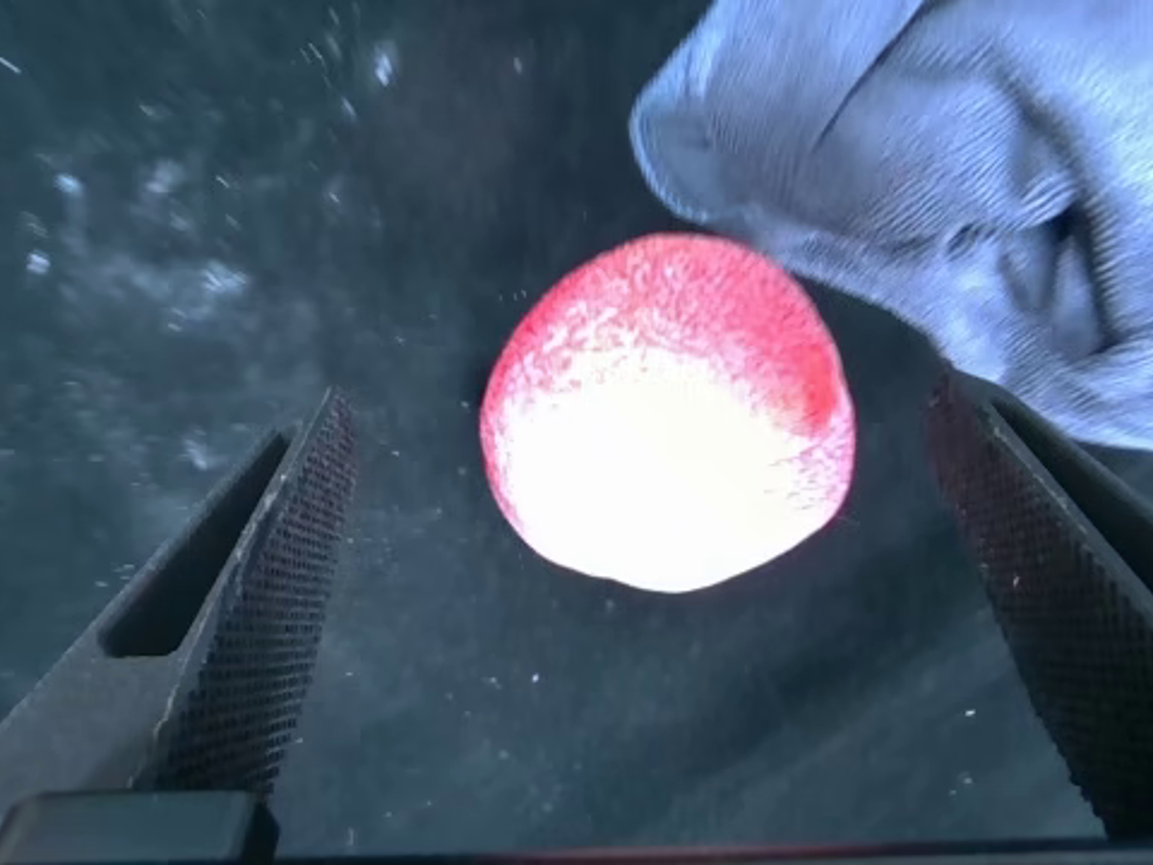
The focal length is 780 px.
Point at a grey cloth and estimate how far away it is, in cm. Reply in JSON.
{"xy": [1048, 195], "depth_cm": 13.0}
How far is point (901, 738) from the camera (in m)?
0.228
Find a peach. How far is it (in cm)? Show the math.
Position in the image: (668, 414)
Edge pixels: (498, 501), (829, 335)
Size in the image = sqrt((829 - 498)^2 + (501 - 335)^2) = 370 px
Physical size ≈ 6.2 cm
Depth = focal length * physical size / size in the image = 780 * 6.2 / 370 = 13.1 cm
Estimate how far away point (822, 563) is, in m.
0.204
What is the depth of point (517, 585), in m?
0.187
